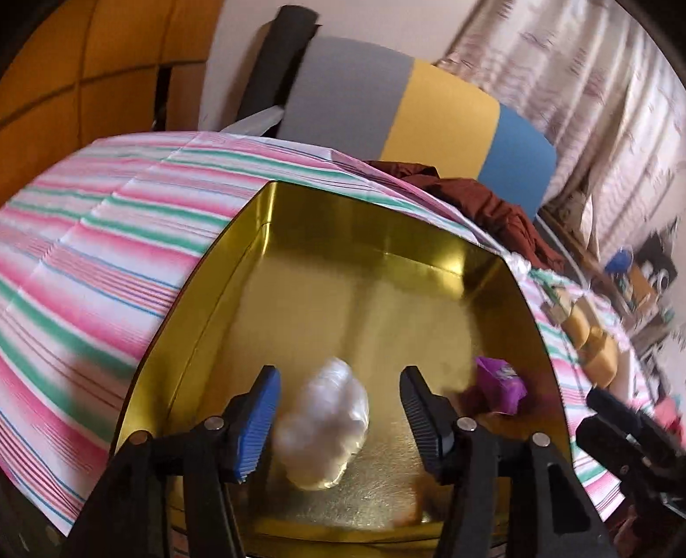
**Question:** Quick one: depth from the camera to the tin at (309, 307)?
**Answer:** 20.9 centimeters, roughly.

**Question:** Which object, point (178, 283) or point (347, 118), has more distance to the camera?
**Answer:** Point (347, 118) is farther.

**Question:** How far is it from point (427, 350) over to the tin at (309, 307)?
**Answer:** About 10.4 centimeters apart.

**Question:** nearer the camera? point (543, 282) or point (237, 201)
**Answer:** Point (237, 201), by the look of it.

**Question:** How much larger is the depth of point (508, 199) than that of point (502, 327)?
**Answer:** by 69.9 centimeters

